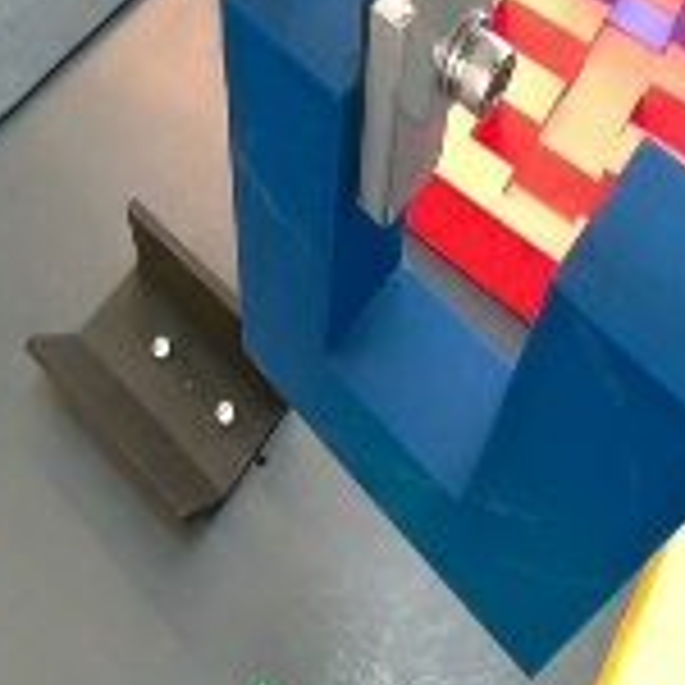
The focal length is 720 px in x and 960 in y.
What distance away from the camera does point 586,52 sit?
1.533 ft

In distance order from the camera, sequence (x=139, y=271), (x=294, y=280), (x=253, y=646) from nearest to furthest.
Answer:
(x=294, y=280), (x=253, y=646), (x=139, y=271)

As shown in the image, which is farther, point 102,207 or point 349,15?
point 102,207

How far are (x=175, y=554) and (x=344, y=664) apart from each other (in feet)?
0.315

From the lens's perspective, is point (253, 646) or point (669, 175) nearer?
point (669, 175)

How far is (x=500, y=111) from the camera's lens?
17.57 inches

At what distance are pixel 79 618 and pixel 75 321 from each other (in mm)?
135

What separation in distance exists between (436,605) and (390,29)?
11.90 inches

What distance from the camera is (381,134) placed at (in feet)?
0.400

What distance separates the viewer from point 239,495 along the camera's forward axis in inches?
15.38

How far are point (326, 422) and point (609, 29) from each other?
15.03 inches

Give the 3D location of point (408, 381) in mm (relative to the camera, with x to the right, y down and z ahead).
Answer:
(16, 7, 175)

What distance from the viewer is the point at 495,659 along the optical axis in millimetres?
367

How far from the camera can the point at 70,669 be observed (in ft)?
1.155

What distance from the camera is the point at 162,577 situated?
1.220 ft

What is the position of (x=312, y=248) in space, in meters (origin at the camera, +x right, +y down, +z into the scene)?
(-0.006, -0.015, 0.151)

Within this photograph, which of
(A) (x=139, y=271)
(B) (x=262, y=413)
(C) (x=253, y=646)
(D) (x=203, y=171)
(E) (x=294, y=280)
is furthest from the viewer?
(D) (x=203, y=171)

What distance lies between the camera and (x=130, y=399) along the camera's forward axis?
1.302 ft

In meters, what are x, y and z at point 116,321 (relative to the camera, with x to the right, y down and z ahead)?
(-0.136, -0.009, 0.419)

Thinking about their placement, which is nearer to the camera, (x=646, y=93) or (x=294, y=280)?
(x=294, y=280)

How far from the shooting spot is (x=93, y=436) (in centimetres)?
39.9

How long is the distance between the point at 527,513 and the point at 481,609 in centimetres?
4.8

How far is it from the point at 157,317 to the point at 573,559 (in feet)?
1.061
